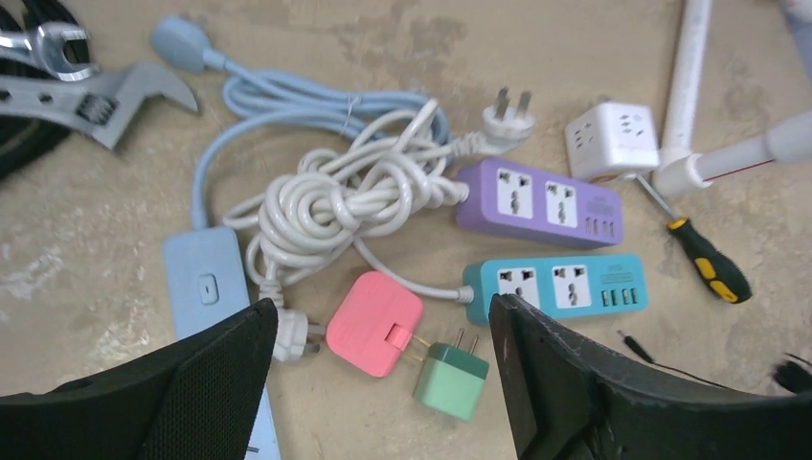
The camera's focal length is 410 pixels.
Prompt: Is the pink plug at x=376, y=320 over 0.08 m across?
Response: no

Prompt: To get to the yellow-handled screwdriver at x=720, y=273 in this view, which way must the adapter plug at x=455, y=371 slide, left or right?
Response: right

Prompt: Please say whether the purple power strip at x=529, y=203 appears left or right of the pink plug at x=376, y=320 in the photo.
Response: right

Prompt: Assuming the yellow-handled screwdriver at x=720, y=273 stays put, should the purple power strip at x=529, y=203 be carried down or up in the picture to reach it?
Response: down

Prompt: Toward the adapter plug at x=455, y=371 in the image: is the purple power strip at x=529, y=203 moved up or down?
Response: down

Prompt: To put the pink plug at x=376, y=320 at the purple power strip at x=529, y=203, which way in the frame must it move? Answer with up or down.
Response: up

